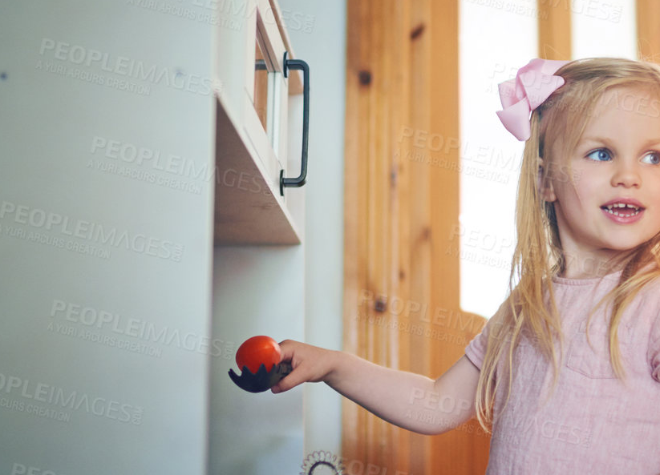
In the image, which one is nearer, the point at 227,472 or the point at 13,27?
the point at 13,27

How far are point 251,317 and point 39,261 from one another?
0.75 m

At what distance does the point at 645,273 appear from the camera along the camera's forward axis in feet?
4.29

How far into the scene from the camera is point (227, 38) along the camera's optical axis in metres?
1.05

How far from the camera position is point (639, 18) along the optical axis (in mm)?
2304

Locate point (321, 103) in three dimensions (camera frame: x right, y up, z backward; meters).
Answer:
(-0.02, 0.24, -1.88)

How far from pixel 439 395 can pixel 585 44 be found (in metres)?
1.14

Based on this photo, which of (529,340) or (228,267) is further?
(228,267)

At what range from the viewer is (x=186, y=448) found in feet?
2.83

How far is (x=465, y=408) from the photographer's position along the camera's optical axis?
1.43 metres

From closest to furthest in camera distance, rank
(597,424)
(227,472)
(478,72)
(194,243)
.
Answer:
(194,243) → (597,424) → (227,472) → (478,72)

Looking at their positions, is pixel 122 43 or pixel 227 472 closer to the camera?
pixel 122 43

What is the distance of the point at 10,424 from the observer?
2.89ft

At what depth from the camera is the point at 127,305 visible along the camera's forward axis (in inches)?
35.0

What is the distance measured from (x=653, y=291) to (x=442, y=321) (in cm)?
61

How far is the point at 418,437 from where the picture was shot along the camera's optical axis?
1759mm

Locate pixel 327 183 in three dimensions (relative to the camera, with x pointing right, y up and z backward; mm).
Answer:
(-3, 96, -1864)

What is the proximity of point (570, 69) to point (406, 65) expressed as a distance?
0.49 metres

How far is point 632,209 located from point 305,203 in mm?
653

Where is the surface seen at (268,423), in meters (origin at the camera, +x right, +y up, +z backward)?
(-0.09, -0.27, -1.59)

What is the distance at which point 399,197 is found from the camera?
5.98 feet

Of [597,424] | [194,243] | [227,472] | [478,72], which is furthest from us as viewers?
[478,72]

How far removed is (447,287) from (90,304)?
3.43 feet
